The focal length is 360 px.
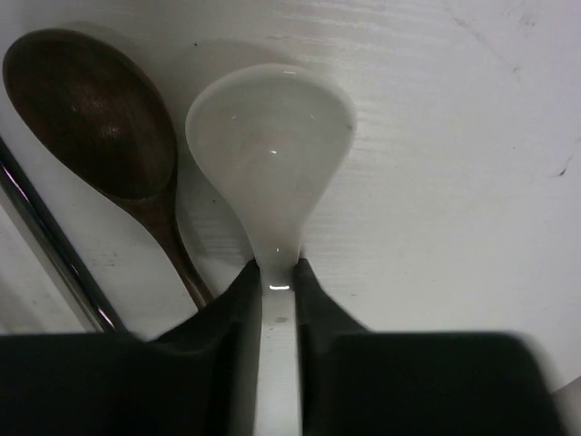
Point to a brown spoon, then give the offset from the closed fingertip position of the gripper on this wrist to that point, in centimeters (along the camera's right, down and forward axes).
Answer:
(100, 119), offset (-4.0, -4.3, -6.5)

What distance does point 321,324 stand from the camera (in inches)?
3.15

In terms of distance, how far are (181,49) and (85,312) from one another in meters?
0.12

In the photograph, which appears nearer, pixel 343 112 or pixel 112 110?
pixel 112 110

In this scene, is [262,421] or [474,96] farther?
[262,421]

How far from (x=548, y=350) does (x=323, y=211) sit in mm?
234

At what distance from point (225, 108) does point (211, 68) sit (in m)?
0.01

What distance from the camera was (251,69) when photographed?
3.63 inches

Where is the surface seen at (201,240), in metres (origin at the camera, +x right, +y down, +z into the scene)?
(-0.034, 0.007, 0.135)

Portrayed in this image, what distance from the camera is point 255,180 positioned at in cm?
11.4

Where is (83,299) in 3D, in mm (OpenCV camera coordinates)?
(-87, 33, 149)

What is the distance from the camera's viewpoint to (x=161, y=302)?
0.16m

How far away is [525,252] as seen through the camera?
0.550 ft

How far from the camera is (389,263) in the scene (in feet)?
0.53

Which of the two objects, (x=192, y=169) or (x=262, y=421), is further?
(x=262, y=421)

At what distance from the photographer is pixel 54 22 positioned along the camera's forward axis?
0.265 feet

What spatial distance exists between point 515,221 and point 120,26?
158 mm

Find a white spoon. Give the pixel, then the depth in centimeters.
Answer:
(270,145), 10.7 centimeters

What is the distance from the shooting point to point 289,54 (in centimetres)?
9.3
